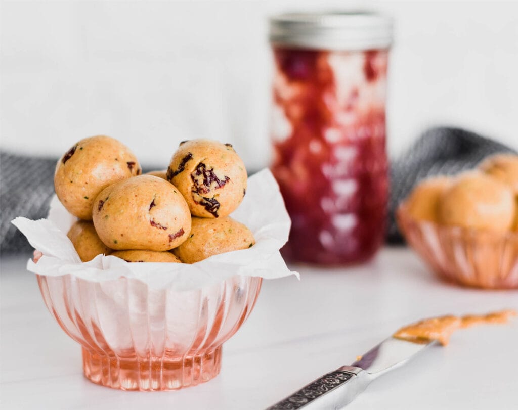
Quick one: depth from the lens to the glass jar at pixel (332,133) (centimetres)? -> Roughly 75.6 centimetres from the viewpoint.
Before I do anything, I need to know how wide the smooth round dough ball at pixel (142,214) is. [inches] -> Just about 1.8 inches.
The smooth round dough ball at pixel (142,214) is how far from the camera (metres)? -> Approximately 0.506 metres.
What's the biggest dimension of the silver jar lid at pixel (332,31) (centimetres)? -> It's about 8.3 centimetres long.
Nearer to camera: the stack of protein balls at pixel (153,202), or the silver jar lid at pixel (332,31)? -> The stack of protein balls is the nearer one.
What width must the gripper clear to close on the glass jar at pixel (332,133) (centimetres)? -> Roughly 8.0 centimetres.
